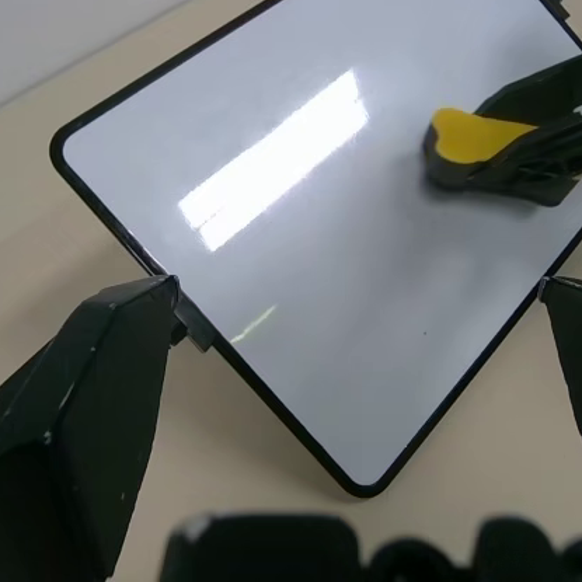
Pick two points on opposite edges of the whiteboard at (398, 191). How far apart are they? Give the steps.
Actual size ~ 19.3 cm
Endpoints: (244, 19), (512, 318)
Apparent size = sqrt((512 - 244)**2 + (318 - 19)**2) = 402 px
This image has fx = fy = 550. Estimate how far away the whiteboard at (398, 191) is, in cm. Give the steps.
Depth = focal length * actual size / apparent size = 550 * 19.3 / 402 = 26.4 cm
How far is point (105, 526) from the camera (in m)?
0.069
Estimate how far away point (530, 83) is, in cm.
24.6
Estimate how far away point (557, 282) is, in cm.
10.2
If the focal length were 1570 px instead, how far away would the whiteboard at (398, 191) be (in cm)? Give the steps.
Depth = focal length * actual size / apparent size = 1570 * 19.3 / 402 = 75.4 cm
